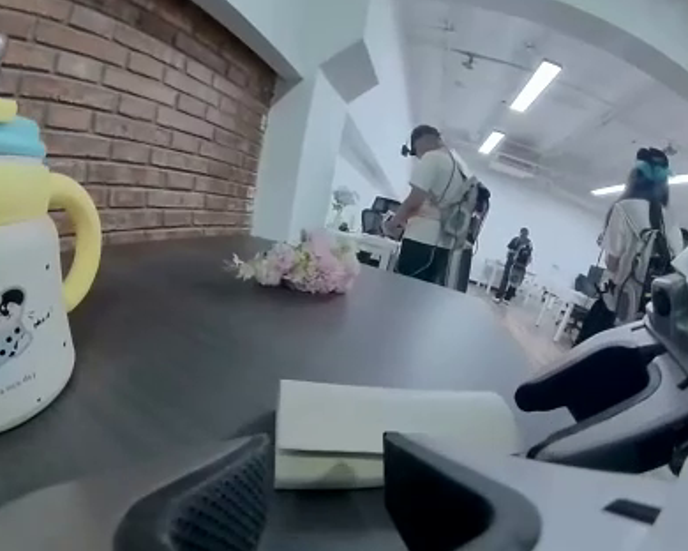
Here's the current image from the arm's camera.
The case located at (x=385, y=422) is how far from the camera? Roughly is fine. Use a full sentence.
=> The estimated depth of the case located at (x=385, y=422) from the camera is 13 cm.
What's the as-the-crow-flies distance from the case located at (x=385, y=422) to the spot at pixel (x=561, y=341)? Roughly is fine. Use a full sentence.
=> The case located at (x=385, y=422) and the spot at pixel (x=561, y=341) are 466 cm apart.
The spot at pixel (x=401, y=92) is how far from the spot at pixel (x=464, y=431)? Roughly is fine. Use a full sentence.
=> The actual distance between the spot at pixel (x=464, y=431) and the spot at pixel (x=401, y=92) is close to 366 cm.
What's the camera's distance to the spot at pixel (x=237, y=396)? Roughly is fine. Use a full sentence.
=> The depth of the spot at pixel (x=237, y=396) is 16 cm.
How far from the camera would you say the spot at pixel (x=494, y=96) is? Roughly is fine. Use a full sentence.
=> The spot at pixel (x=494, y=96) is at a depth of 320 cm.
